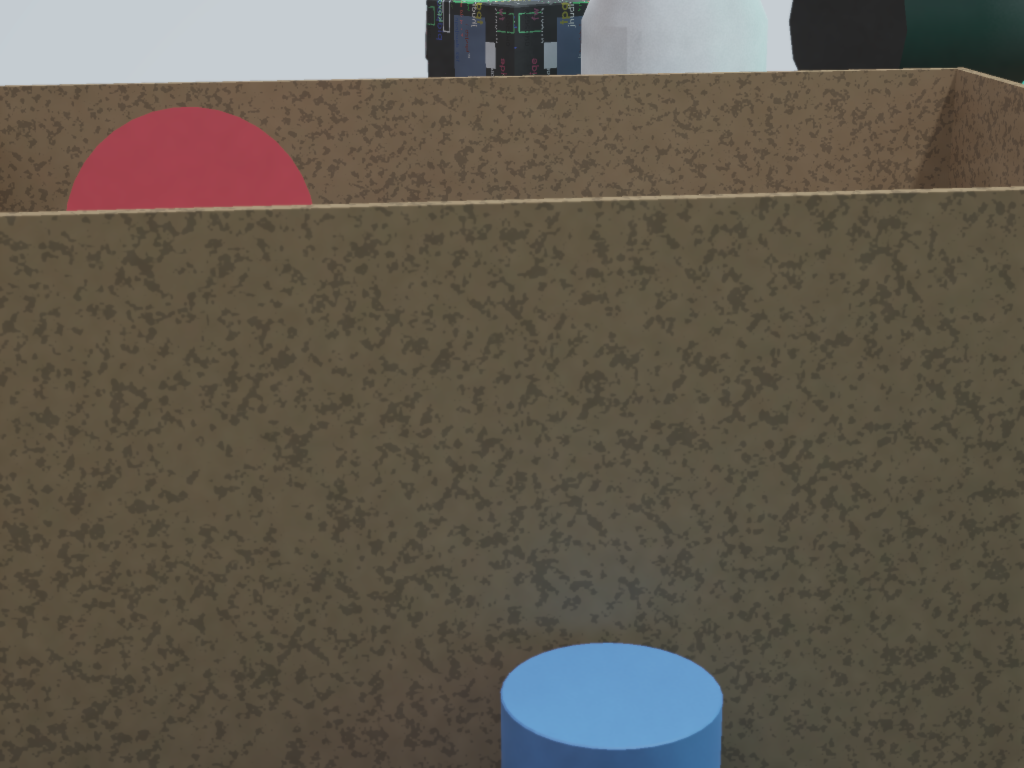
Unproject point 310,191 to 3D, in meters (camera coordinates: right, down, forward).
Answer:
(-0.076, -0.073, 0.609)

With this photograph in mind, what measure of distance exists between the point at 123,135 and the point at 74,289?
0.184 feet

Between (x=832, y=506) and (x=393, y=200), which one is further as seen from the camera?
(x=393, y=200)

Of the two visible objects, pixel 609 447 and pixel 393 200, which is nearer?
pixel 609 447

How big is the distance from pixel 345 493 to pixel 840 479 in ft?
0.39

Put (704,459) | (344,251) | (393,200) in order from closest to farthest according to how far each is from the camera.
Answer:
(344,251)
(704,459)
(393,200)

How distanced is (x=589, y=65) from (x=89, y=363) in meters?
0.34

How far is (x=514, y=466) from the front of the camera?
1.235ft

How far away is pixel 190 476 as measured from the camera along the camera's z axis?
36.9cm

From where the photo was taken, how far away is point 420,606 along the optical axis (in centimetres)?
38.4

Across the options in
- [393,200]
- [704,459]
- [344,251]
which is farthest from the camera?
[393,200]

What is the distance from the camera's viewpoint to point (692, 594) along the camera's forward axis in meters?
0.39

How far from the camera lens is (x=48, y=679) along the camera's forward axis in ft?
1.25

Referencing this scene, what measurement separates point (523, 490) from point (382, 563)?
0.124 ft

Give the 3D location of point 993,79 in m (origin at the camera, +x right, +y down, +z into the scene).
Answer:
(0.176, -0.111, 0.585)

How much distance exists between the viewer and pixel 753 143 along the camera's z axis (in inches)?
24.44

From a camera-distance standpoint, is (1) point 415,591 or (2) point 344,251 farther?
(1) point 415,591

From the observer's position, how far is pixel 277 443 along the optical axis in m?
0.37

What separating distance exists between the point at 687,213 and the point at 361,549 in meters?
0.11

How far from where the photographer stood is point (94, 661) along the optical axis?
1.246 feet

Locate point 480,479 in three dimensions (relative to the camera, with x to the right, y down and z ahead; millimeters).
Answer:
(-7, 22, 376)

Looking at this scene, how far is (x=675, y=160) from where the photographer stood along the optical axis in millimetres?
620

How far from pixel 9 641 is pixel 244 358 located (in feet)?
0.29
